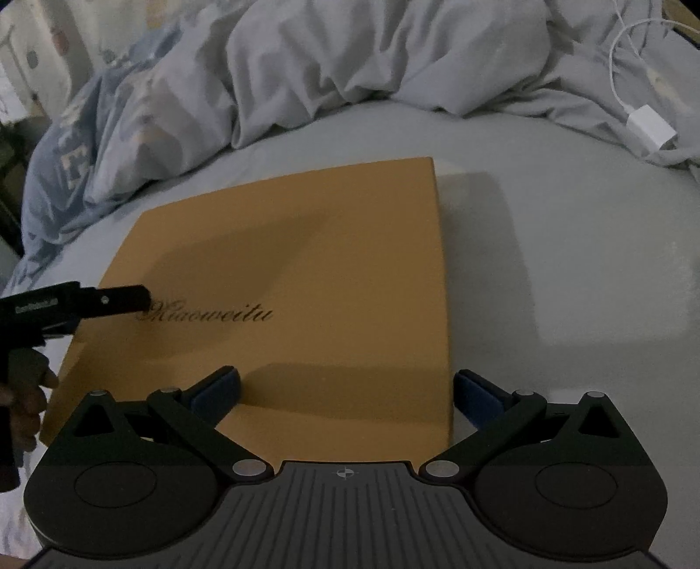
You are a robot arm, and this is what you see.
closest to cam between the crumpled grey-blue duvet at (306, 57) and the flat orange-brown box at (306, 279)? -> The flat orange-brown box is closest.
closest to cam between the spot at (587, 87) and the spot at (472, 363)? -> The spot at (472, 363) is closest.
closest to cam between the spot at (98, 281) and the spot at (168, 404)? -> The spot at (168, 404) is closest.
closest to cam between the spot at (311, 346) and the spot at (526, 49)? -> The spot at (311, 346) is closest.
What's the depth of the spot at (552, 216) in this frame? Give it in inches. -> Roughly 7.1 inches.
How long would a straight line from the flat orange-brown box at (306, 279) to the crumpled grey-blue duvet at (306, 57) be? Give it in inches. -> My estimate is 12.5 inches.
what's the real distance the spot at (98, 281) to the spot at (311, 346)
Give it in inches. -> Best guess: 12.4 inches.
